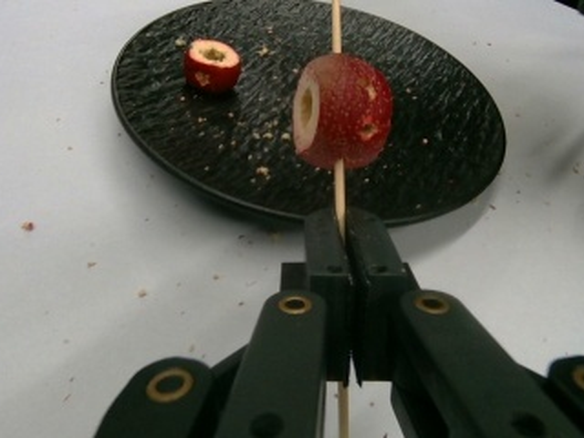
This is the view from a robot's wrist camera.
> depth of the surface at x=409, y=170
Measure in inches.
7.5 inches.
> What's the depth to the surface at x=41, y=338 (inches)?
5.1 inches.
> How much larger is the depth of the surface at x=435, y=81 than that of the surface at x=504, y=365 (inches)?
7.5 inches.
